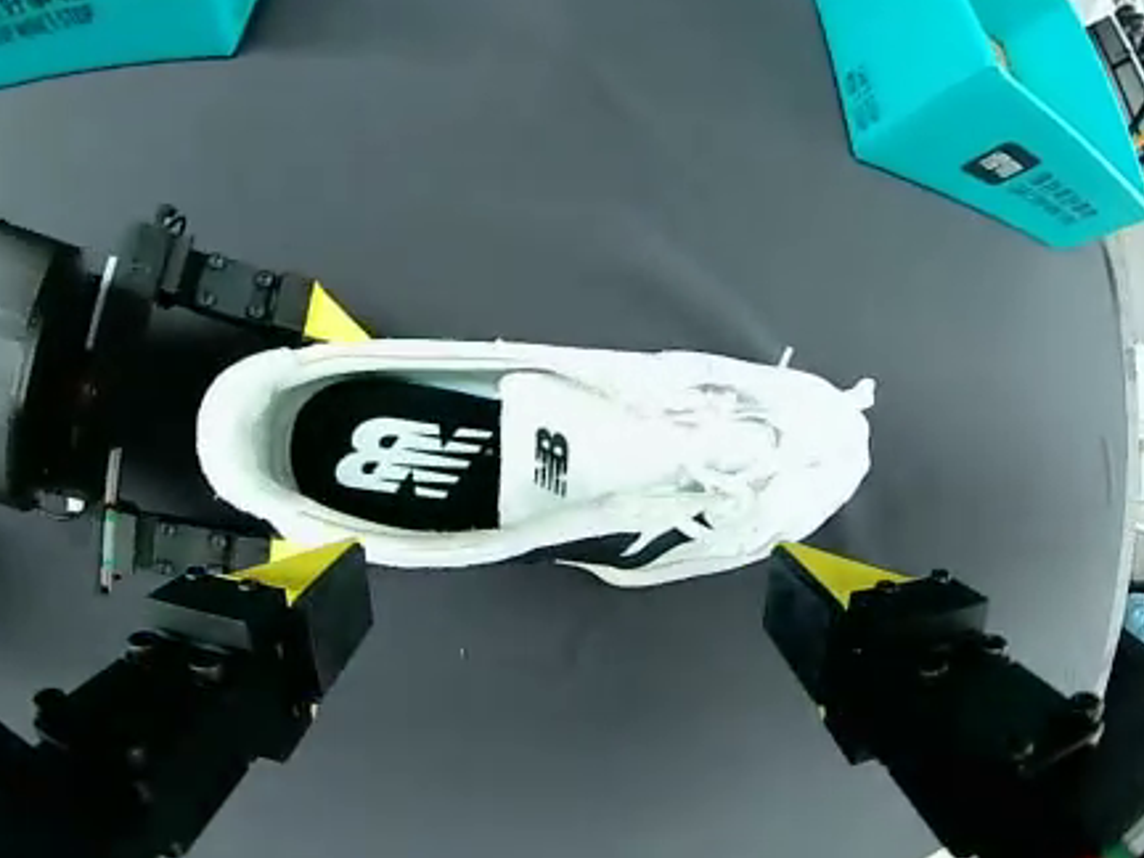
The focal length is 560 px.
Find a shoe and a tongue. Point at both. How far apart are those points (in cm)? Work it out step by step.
Shoe: pixel (644, 470), depth ~ 18.5 cm
Tongue: pixel (573, 448), depth ~ 17.8 cm
Gap in the image plane ~ 2.6 cm
Depth gap = 18.5 - 17.8 = 0.7 cm
Straight-line distance = sqrt(gap in the image plane**2 + depth gap**2) = sqrt(2.6**2 + 0.7**2) = 2.7 cm
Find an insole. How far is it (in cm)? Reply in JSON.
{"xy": [390, 451], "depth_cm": 20.3}
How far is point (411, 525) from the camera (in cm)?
20.0
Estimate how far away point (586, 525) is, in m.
0.172
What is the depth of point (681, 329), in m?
0.290
